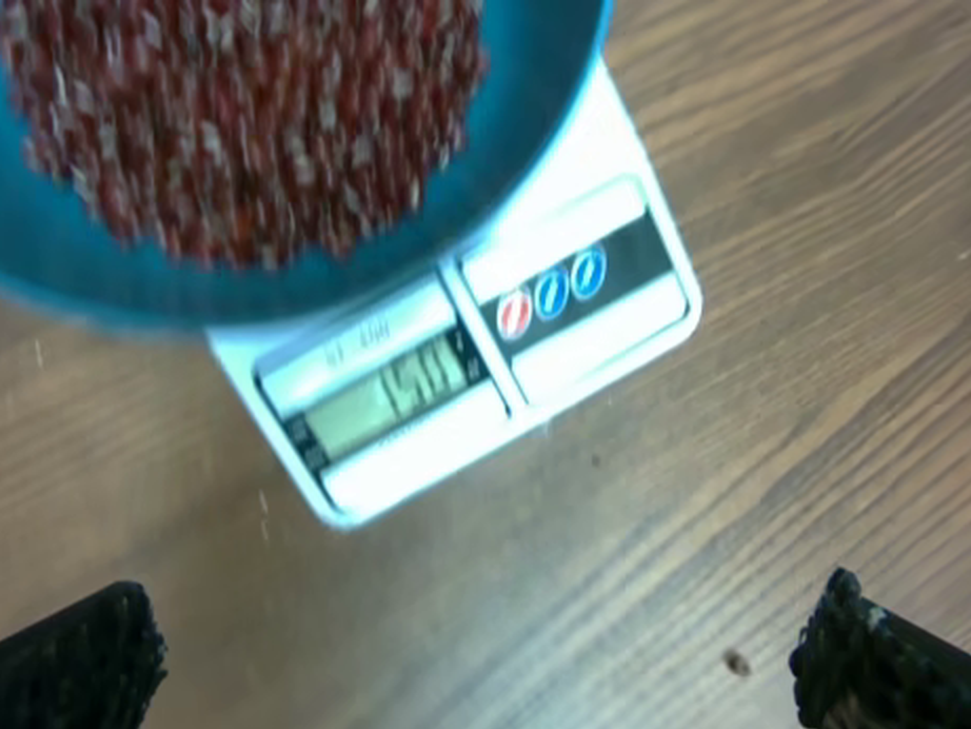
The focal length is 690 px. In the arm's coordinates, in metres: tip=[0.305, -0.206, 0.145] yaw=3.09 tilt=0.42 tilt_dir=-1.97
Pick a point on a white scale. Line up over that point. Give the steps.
White scale: pixel (390, 388)
Spot straight below the gripper: (430, 456)
Error right in the image ≈ -0.013 m
Error up in the image ≈ 0.022 m
Image right, in the arm's axes = (cos(yaw), sin(yaw)) = (cos(3.09), sin(3.09)) = (-0.999, 0.052)
Image up, in the arm's axes = (-sin(yaw), cos(yaw)) = (-0.052, -0.999)
Move = error right × image right + error up × image up = -0.013 × (-0.999, 0.052) + 0.022 × (-0.052, -0.999) = (0.012, -0.023) m
New position = tip + move = (0.305, -0.206) + (0.012, -0.023) = (0.317, -0.229) m
Length of the move = √(0.012² + (-0.023)²) = 0.026 m
Lined up already (within 0.02 m)? 0.026 ≥ 0.02, so no
